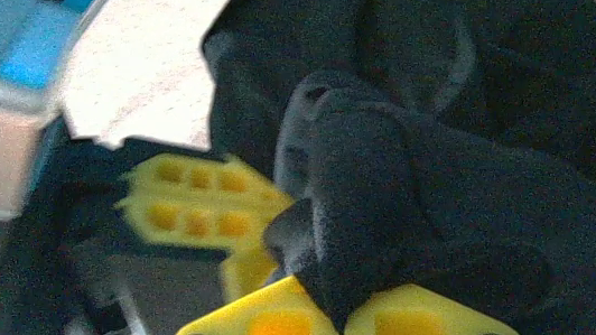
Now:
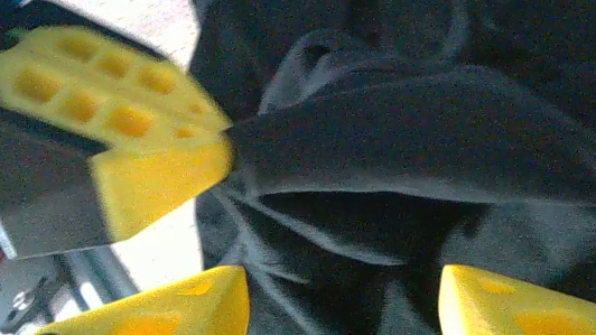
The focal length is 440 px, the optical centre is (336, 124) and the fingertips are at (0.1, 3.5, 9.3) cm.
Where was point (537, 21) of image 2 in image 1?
[540, 39]
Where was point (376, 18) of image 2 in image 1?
[381, 54]
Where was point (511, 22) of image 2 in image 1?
[515, 43]
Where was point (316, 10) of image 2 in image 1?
[322, 53]
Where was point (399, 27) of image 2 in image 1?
[404, 59]
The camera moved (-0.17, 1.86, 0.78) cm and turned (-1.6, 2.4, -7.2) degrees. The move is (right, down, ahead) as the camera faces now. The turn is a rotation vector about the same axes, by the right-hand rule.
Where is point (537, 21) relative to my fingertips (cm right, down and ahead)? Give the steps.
In image 1: (540, 39)
Lens distortion: small
Corrected for the turn = (540, 39) rotated by (1.6, -2.4, 7.2) degrees = (529, 53)
Shift in y = 53 - 21 = 32 px
Pixels from centre = 53 - 124 = -71 px
Depth = (focal length * move down - pixels from centre * move ahead) / shift = (440 * 1.86 - (-71) * 0.78) / 32 = (818.4 - (-55.38)) / 32 = 873.78 / 32 = 27.3 cm
Right of the camera = (x - centre x) * depth / focal length = (537 - 336) * 27.3 / 440 = 12.5 cm
Down from the camera = (y - centre y) * depth / focal length = (21 - 124) * 27.3 / 440 = -6.4 cm
Offset = (right, down, depth) - fingertips = (12.5, -6.4, 27.3) - (0.1, 3.5, 9.3) = (12.4, -9.9, 18.0) cm
If I closed now, would that point be between the fingertips? no
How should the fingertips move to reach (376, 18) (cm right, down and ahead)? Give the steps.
In image 1: (381, 54)
Lens distortion: small
Corrected for the turn = (381, 54) rotated by (1.6, -2.4, 7.2) degrees = (372, 47)
Shift in y = 47 - 18 = 29 px
Pixels from centre = 47 - 124 = -77 px
Depth = (focal length * move down - pixels from centre * move ahead) / shift = (440 * 1.86 - (-77) * 0.78) / 29 = (818.4 - (-60.06)) / 29 = 878.46 / 29 = 30.3 cm
Right of the camera = (x - centre x) * depth / focal length = (376 - 336) * 30.3 / 440 = 2.8 cm
Down from the camera = (y - centre y) * depth / focal length = (18 - 124) * 30.3 / 440 = -7.3 cm
Offset = (right, down, depth) - fingertips = (2.8, -7.3, 30.3) - (0.1, 3.5, 9.3) = (2.7, -10.8, 21.0) cm
If I closed now, would that point be between the fingertips? no
